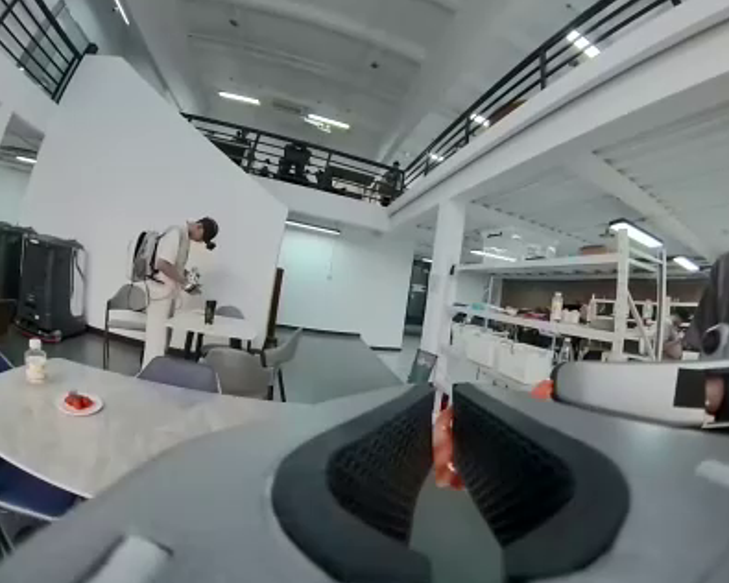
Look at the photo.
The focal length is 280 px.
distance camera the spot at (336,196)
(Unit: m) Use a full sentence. The spot at (336,196) is at a depth of 5.01 m.
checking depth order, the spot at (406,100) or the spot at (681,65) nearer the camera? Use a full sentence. Out of the spot at (406,100) and the spot at (681,65), closest to the camera is the spot at (681,65).
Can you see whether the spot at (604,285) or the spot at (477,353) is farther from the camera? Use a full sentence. Ranking the spot at (604,285) and the spot at (477,353) by depth, the farther comes out as the spot at (604,285).
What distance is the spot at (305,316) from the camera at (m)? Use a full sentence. The depth of the spot at (305,316) is 6.23 m.
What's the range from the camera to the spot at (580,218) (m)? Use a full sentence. The distance from the camera to the spot at (580,218) is 2.99 m.
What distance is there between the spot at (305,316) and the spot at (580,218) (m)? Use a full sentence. The spot at (305,316) and the spot at (580,218) sit about 5.53 m from each other.
